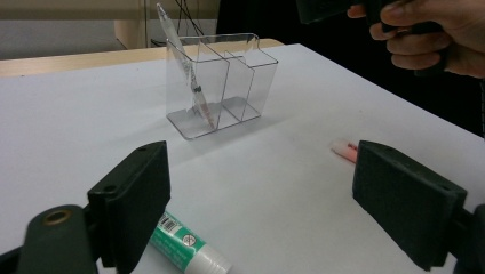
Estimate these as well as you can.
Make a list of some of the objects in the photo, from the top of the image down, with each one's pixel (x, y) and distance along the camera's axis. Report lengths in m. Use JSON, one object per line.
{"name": "pen in clear wrapper", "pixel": [167, 25], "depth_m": 0.253}
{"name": "clear plastic organizer", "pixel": [214, 83], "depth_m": 0.263}
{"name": "orange marker", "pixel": [342, 147], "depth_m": 0.329}
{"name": "green glue stick", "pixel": [188, 251], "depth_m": 0.173}

